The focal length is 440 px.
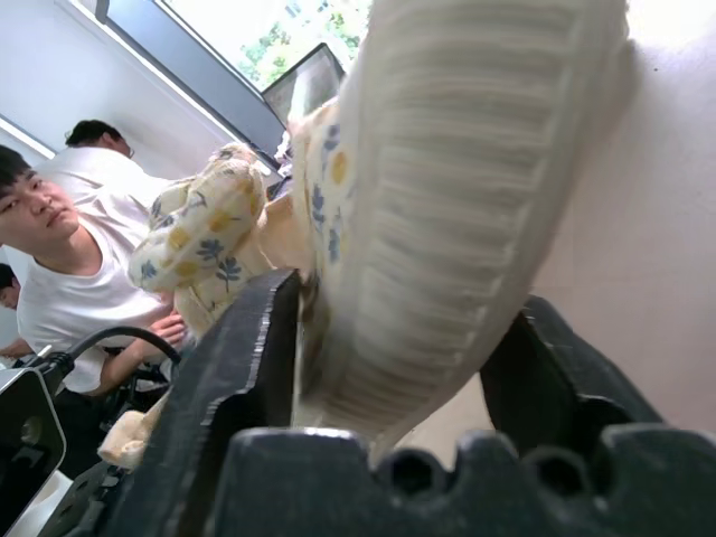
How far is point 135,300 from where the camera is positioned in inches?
41.22

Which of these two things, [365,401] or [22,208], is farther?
[22,208]

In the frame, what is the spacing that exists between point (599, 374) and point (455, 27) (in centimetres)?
5.6

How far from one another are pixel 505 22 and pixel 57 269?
1165 millimetres

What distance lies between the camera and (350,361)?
0.254 ft

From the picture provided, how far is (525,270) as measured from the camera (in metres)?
0.068

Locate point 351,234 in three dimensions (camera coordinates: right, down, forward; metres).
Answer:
(0.000, -0.005, 0.071)

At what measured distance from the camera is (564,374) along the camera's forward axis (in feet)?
0.214

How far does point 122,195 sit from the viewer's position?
108.5 cm

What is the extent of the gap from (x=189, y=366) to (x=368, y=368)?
0.094 feet

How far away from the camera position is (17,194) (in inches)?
36.79

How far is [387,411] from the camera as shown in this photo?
0.270 feet

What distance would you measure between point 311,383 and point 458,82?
2.45 inches

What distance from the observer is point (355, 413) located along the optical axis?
86mm

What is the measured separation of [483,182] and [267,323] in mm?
41

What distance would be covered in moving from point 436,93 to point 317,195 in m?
0.033

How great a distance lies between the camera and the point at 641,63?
0.357 metres

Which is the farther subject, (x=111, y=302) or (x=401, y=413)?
(x=111, y=302)

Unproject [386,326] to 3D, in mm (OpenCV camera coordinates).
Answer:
(5, 9, 69)

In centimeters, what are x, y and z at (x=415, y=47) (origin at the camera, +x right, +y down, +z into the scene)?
(1.0, -3.4, 6.7)

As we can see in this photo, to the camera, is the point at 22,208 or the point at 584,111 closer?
the point at 584,111
